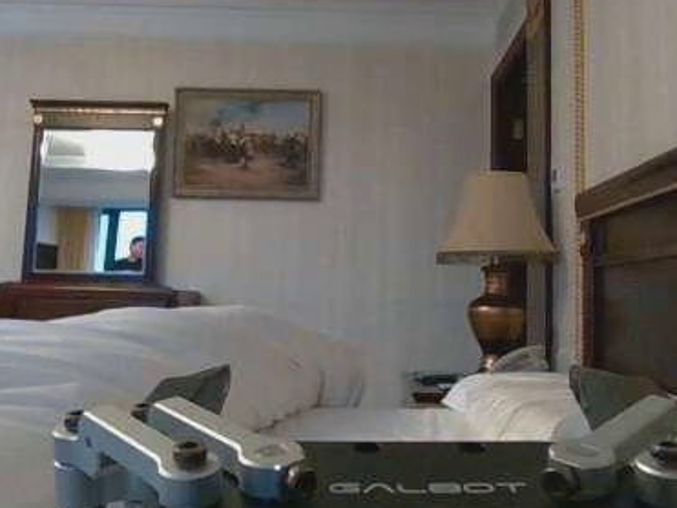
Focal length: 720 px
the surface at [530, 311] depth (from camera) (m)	2.81
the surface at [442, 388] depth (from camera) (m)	2.14
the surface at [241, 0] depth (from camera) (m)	3.86
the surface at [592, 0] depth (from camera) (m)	2.18
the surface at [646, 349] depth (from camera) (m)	1.64
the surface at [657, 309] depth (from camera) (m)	1.58
